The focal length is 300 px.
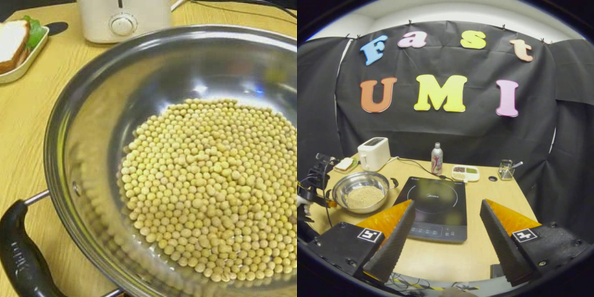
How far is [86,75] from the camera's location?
0.705ft

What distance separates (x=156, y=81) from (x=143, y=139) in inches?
2.49

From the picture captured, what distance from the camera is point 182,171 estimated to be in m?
0.225

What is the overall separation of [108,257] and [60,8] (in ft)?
1.935

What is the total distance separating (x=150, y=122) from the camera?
25.7 centimetres

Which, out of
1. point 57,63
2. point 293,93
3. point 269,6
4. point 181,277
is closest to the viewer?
point 181,277

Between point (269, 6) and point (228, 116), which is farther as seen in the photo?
point (269, 6)

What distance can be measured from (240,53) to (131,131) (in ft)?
0.443

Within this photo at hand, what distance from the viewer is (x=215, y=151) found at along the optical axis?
0.236 m

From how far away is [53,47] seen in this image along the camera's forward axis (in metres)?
0.406

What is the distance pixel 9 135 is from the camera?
0.282m

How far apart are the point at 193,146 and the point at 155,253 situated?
0.105 m

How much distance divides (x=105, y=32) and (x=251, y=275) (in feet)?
1.189

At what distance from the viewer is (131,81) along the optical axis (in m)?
0.246

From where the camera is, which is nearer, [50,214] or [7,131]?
[50,214]

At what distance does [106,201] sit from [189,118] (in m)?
0.118

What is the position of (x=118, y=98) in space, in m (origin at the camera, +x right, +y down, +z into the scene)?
(-0.025, -0.047, 0.238)

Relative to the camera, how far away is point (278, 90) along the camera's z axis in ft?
0.867

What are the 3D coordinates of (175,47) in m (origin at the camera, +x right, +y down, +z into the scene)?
(0.024, -0.105, 0.256)

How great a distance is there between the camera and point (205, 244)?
7.29 inches

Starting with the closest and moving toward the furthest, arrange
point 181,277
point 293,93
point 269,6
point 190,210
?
point 181,277 → point 190,210 → point 293,93 → point 269,6

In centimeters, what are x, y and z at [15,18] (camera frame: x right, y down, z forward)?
(-27.8, -31.9, 52.9)

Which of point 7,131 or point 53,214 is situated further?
point 7,131
